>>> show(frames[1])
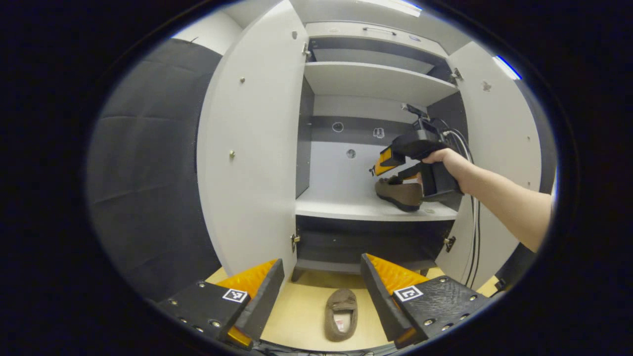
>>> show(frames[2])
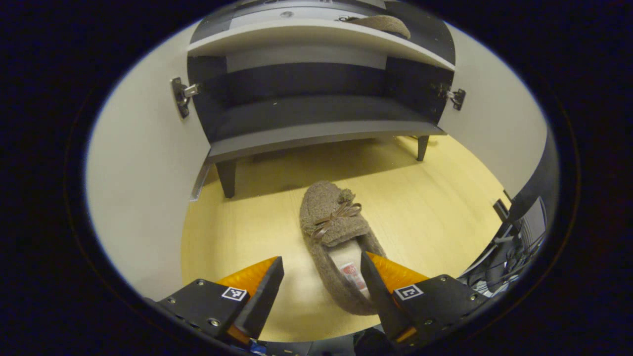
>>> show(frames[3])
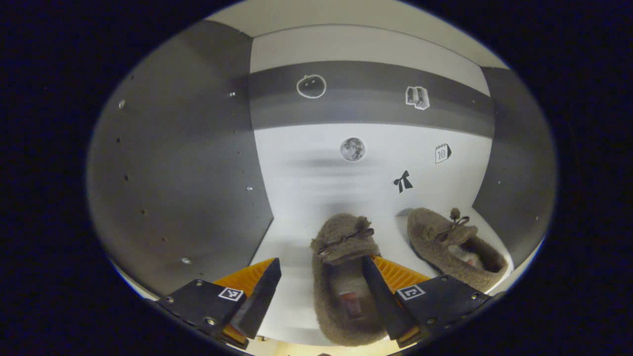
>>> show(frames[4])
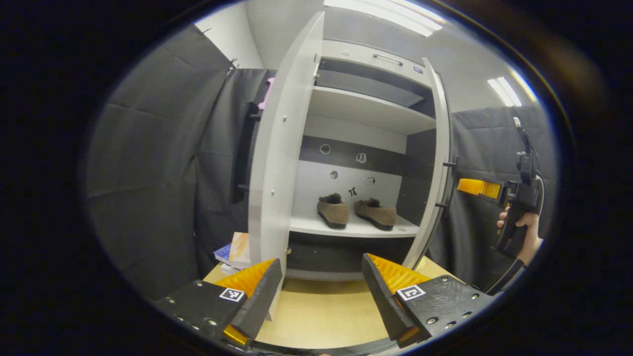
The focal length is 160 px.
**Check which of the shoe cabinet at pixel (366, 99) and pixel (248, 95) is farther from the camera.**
pixel (248, 95)

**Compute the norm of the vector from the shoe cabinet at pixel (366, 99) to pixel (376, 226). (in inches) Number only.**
18.8

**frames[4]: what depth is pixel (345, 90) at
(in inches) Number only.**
24.2

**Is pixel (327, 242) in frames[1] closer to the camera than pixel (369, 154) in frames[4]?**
Yes.

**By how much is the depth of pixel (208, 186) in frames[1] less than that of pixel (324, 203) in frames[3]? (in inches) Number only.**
6.2

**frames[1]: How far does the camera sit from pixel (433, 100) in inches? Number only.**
16.4

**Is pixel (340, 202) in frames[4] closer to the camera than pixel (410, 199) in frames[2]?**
No.

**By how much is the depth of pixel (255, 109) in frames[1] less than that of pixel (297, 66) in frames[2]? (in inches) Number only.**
4.8

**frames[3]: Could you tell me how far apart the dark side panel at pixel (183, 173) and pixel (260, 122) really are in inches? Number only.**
6.0

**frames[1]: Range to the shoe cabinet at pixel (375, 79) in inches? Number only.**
15.5

